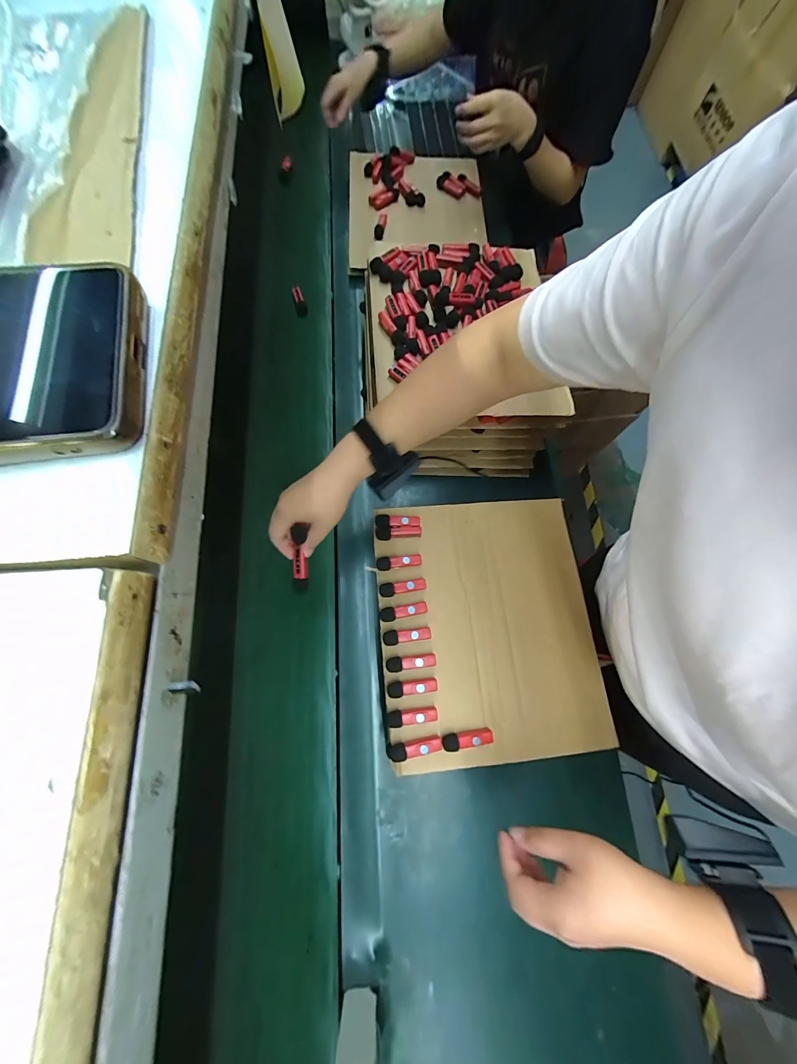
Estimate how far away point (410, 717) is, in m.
0.439
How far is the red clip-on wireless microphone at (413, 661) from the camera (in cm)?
46.1
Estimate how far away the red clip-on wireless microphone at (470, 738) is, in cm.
43.9
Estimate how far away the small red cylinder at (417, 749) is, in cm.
43.3
